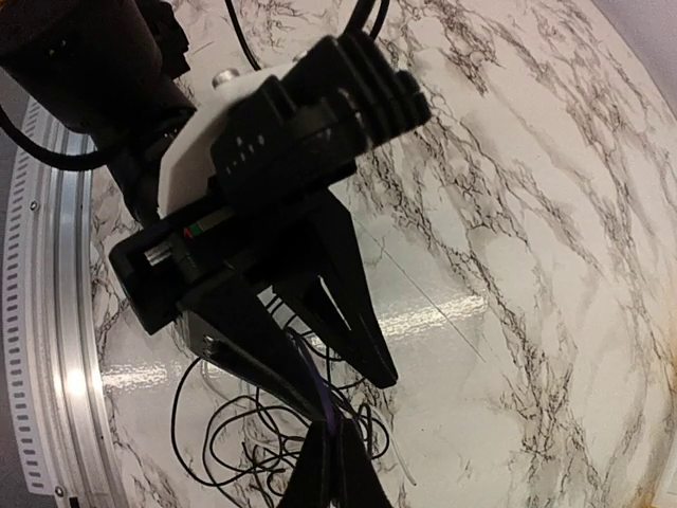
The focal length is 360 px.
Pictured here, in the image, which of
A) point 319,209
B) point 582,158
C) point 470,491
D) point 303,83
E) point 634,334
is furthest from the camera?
point 582,158

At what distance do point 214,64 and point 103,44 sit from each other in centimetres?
26.1

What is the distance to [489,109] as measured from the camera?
1.002ft

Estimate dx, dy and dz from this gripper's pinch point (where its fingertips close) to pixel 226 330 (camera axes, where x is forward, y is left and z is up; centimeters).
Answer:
(1.8, 3.4, 2.6)

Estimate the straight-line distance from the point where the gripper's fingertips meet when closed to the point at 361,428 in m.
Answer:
0.156

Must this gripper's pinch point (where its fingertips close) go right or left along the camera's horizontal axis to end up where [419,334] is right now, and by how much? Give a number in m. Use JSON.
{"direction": "right", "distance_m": 0.062}

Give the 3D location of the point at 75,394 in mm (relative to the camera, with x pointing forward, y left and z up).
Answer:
(238, 213, -119)

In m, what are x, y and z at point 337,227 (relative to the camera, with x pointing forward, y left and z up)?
(0.145, -0.003, 0.010)

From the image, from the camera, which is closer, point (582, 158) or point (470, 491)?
point (470, 491)

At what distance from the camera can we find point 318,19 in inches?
13.48

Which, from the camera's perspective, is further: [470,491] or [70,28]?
[470,491]

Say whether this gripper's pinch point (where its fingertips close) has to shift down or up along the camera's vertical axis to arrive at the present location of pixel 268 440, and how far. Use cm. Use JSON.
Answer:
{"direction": "down", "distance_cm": 8.0}

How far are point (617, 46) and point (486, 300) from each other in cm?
45.0

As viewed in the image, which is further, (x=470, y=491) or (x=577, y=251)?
(x=577, y=251)

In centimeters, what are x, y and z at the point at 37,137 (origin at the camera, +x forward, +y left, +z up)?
(31.4, 33.8, 13.2)

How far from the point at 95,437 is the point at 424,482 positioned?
0.259m

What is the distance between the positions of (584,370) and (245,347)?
0.273m

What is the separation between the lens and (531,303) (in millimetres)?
254

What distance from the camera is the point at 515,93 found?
12.29 inches

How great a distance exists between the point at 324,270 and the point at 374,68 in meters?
0.092

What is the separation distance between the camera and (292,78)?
0.206 ft

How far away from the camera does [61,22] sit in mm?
78

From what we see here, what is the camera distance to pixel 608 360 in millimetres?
237

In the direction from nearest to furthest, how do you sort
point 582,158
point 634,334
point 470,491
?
point 470,491
point 634,334
point 582,158

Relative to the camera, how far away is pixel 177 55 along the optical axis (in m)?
0.184

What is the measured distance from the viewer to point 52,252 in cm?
27.3

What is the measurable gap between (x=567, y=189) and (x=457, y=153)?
0.366ft
